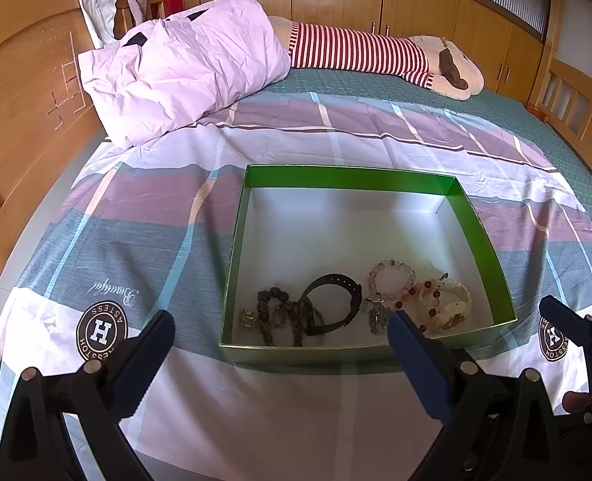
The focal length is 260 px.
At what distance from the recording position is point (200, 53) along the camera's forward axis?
1.445ft

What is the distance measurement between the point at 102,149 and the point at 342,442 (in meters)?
0.69

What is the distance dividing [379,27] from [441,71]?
0.36 meters

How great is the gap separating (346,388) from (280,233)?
193 millimetres

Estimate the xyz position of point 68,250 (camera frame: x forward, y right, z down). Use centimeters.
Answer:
(28.4, -34.1, 1.7)

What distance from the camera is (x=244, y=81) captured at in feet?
1.74

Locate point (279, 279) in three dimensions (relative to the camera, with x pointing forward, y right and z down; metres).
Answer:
(0.282, -0.017, 0.042)

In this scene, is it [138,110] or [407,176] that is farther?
[138,110]

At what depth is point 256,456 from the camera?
170mm

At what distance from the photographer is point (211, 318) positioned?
0.25 meters

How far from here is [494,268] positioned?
22.3cm

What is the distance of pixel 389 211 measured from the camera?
344 millimetres

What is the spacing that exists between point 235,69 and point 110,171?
1.176 feet

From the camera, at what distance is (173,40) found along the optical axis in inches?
14.95

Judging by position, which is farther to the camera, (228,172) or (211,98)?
(211,98)

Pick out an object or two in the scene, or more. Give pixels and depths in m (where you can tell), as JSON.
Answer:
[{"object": "cream watch", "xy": [453, 306], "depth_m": 0.222}, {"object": "pink bead bracelet", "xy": [391, 278]}, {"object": "striped plush toy", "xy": [365, 54], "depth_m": 0.727}, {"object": "green box", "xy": [481, 231], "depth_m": 0.248}, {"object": "black band", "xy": [336, 304]}, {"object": "pink pillow", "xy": [186, 77], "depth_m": 0.438}]

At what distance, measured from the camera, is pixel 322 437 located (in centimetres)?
18.4

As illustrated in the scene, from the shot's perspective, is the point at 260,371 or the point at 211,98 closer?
the point at 260,371
